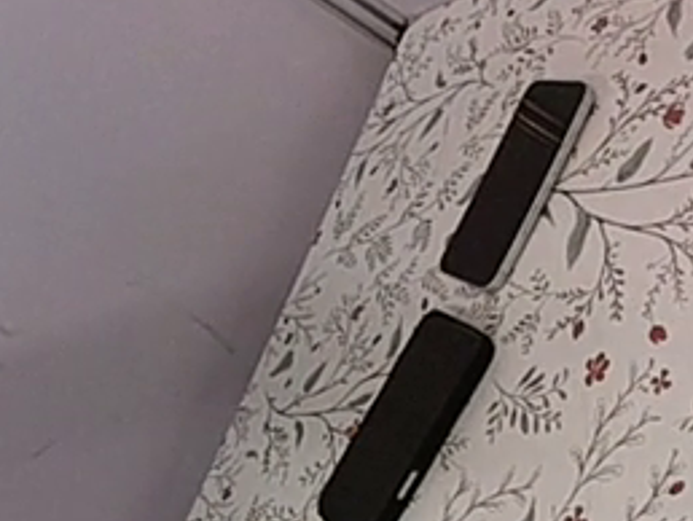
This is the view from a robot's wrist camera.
Which is further into the scene, the spot at 323,492 or the spot at 600,315?
A: the spot at 323,492 B: the spot at 600,315
A
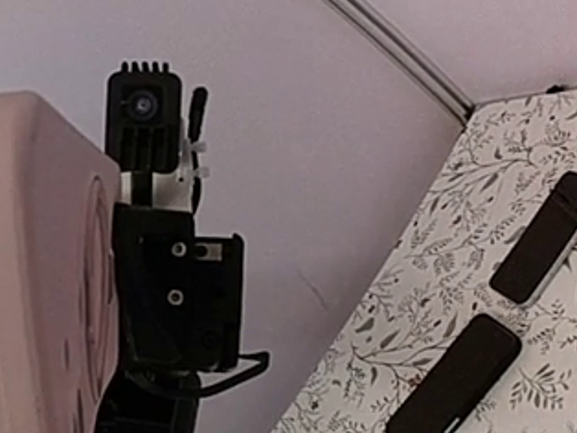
Which is further into the scene, the spot at 451,230 or the spot at 171,199?
A: the spot at 171,199 B: the spot at 451,230
B
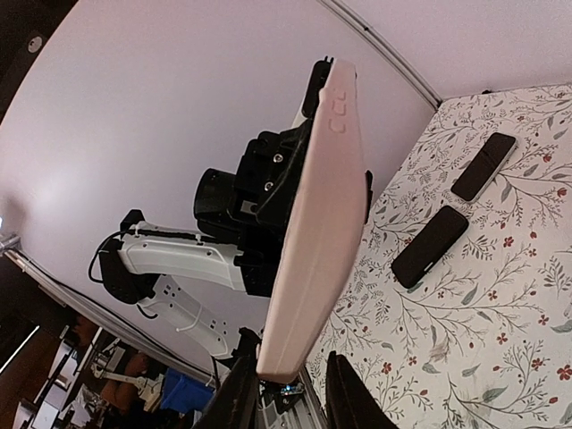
Which is further into the scene, the spot at 433,342 or the spot at 88,267?
A: the spot at 88,267 B: the spot at 433,342
A
